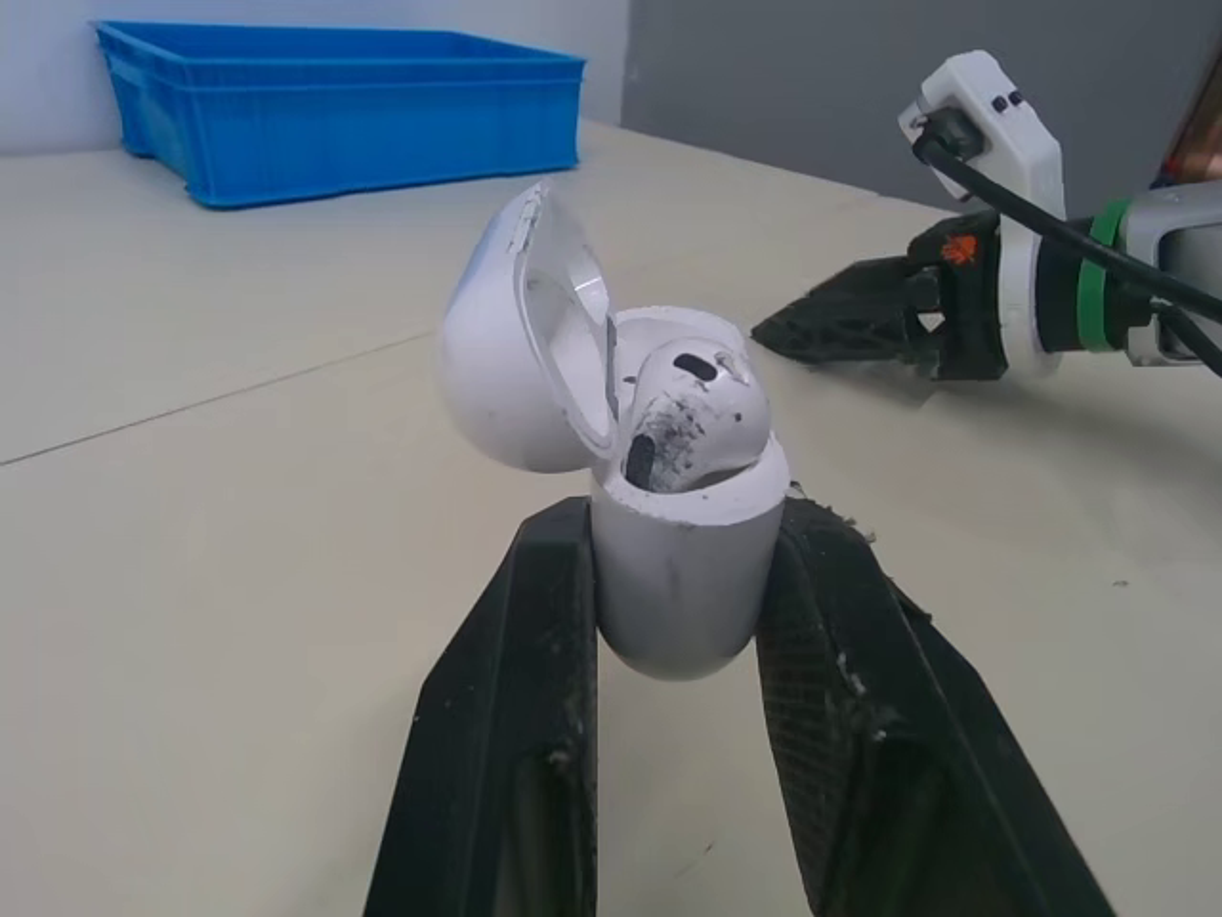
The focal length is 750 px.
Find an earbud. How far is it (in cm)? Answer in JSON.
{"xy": [697, 419], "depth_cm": 7.2}
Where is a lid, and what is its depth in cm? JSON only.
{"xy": [527, 329], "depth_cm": 6.6}
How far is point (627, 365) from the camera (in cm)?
8.0
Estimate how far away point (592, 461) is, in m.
0.07
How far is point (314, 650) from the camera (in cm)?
18.3
